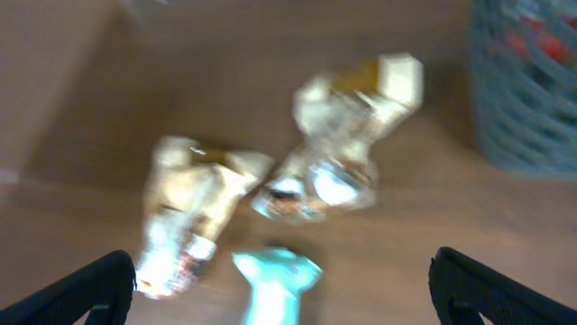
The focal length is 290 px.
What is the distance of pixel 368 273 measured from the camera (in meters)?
0.29

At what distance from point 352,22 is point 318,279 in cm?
36.9

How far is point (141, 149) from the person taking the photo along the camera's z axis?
0.42 m

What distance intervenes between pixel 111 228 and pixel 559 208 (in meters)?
0.50

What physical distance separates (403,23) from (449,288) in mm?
426

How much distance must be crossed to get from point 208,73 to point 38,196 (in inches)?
12.32

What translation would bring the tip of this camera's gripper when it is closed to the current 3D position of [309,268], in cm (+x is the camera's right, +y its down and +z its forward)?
(2.1, 6.8, 18.8)

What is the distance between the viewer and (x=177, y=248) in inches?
12.02

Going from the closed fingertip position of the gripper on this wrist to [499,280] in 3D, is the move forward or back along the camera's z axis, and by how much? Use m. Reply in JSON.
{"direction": "back", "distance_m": 0.025}

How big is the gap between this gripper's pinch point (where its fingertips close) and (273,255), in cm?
20.4

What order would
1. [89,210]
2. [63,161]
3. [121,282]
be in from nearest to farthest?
[121,282], [89,210], [63,161]

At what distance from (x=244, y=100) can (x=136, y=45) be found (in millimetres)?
280

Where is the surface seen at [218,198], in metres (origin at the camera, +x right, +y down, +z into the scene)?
(-0.079, 0.039, 0.328)

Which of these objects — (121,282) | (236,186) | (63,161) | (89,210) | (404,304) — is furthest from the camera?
(63,161)

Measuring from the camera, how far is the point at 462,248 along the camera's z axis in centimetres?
28.0

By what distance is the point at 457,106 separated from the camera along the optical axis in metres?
0.34

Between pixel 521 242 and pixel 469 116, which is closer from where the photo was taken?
pixel 521 242

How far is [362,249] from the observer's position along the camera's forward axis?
30.0cm

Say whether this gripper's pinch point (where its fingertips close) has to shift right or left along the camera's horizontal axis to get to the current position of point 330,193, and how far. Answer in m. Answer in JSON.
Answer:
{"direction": "right", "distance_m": 0.039}

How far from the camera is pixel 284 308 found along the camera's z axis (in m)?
0.27

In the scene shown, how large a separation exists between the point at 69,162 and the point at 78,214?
0.10 metres

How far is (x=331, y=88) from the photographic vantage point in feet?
1.17

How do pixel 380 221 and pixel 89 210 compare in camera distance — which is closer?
pixel 380 221

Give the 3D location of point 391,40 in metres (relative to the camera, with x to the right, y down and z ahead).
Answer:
(0.145, -0.174, 0.411)

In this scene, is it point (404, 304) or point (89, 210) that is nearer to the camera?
point (404, 304)

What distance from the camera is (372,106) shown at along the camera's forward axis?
307mm

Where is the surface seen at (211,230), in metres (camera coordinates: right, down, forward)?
(-0.088, 0.076, 0.330)
